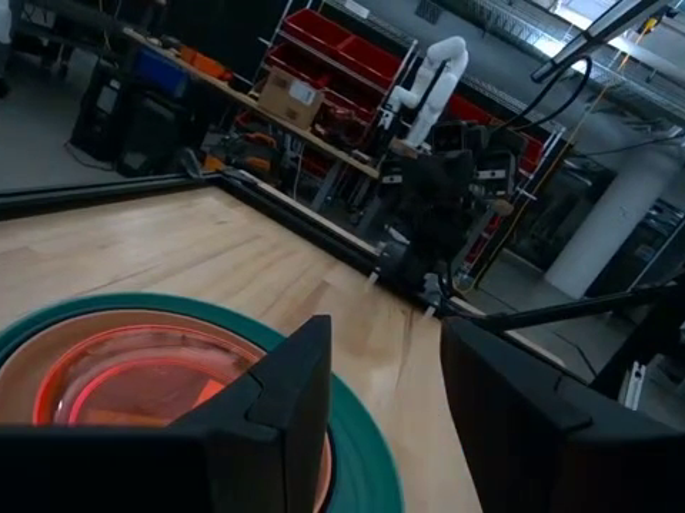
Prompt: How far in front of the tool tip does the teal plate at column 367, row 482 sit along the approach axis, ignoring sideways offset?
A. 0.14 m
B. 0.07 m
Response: A. 0.14 m

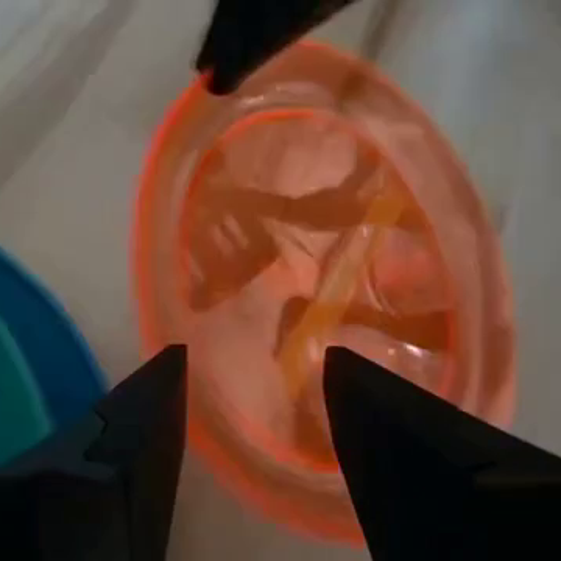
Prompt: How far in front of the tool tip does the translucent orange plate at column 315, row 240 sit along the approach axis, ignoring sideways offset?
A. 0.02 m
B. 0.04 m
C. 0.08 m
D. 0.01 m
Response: C. 0.08 m

